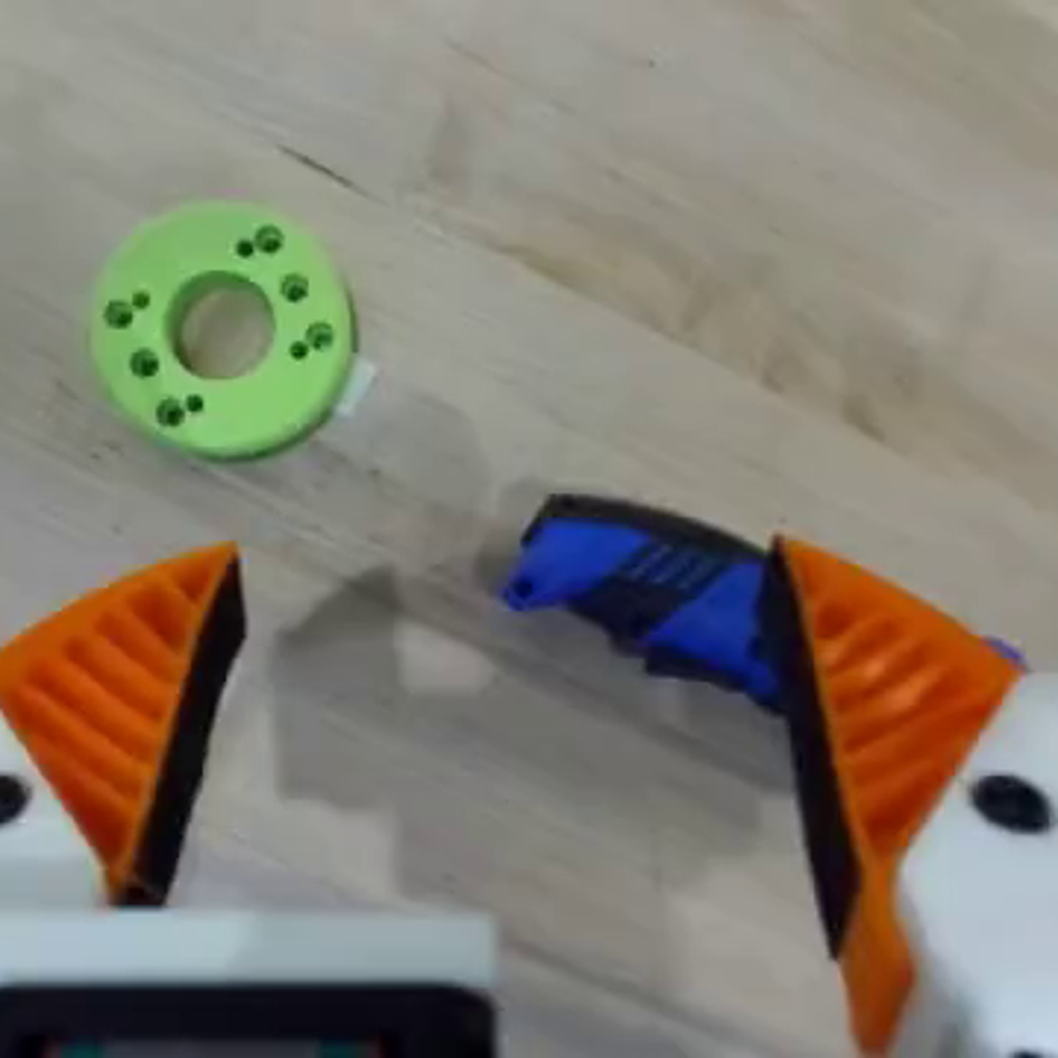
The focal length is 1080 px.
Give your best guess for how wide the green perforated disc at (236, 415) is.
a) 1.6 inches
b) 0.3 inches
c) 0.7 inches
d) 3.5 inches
d
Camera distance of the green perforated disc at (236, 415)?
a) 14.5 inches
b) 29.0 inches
a
